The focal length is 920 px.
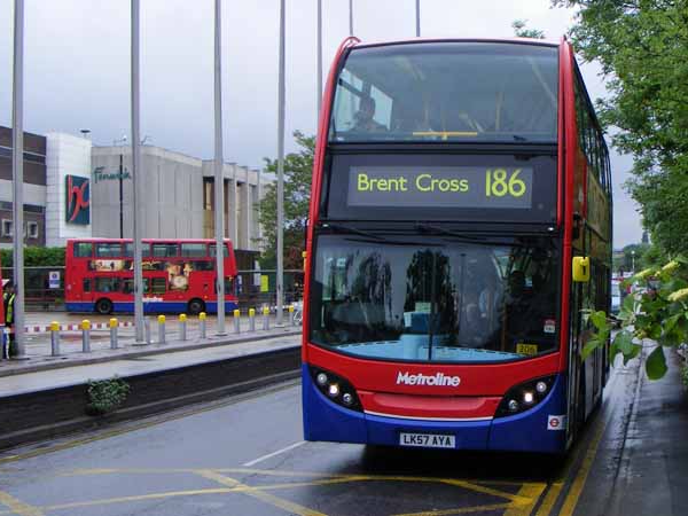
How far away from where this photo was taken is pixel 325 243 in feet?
31.2

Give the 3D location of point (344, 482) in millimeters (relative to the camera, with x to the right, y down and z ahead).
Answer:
(6, 2281, 9313)

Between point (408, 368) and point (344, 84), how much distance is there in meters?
3.16

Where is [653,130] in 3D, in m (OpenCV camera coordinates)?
(5.30, -2.19, 15.70)

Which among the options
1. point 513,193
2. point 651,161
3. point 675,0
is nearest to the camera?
point 513,193

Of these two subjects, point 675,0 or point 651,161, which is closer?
point 675,0

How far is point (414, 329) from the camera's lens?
9245mm

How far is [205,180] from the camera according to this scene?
75395 mm

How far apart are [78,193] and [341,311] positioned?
6144 cm

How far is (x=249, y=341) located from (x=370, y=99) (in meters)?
21.5

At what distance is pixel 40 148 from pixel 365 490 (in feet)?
205

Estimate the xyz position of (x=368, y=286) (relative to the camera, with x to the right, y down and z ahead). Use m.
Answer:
(0.25, 0.29, 9.38)

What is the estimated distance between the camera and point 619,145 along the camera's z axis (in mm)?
17927

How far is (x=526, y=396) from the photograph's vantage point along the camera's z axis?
8960mm

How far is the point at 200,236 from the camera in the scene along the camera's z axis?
2922 inches

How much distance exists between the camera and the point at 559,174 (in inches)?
361

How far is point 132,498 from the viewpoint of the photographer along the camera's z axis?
8524mm

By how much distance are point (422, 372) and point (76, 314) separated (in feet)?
141

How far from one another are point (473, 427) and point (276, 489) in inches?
79.3

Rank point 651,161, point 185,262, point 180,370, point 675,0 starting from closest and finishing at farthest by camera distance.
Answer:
point 675,0 → point 180,370 → point 651,161 → point 185,262

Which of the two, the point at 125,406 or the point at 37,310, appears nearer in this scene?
the point at 125,406

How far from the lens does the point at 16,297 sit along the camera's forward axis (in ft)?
63.9

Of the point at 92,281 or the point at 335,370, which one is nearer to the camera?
the point at 335,370
